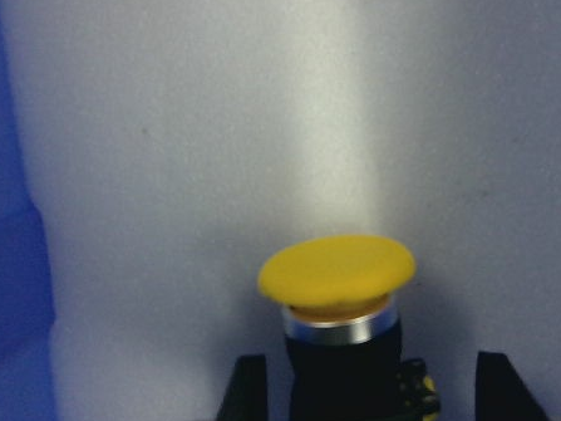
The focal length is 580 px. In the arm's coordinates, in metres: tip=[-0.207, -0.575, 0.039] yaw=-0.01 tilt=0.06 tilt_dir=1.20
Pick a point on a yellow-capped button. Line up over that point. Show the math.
Yellow-capped button: at (334, 274)
Going straight down, the gripper lands at: (371, 389)
Offset right in the picture ≈ -0.010 m
Offset up in the picture ≈ 0.036 m
Picture right, in the arm's axes = (cos(yaw), sin(yaw)) = (cos(-0.01), sin(-0.01)) = (1.000, -0.010)
Picture up, in the arm's axes = (-sin(yaw), cos(yaw)) = (0.010, 1.000)
Move = offset right · picture right + offset up · picture up = -0.010 · (1.000, -0.010) + 0.036 · (0.010, 1.000) = (-0.010, 0.036) m
Goal = tip + move = (-0.207, -0.575) + (-0.010, 0.036) = (-0.217, -0.539) m
Distance to move = √((-0.010)² + 0.036²) = 0.037 m
Already lined up (within 0.02 m)? 0.037 ≥ 0.02, so no
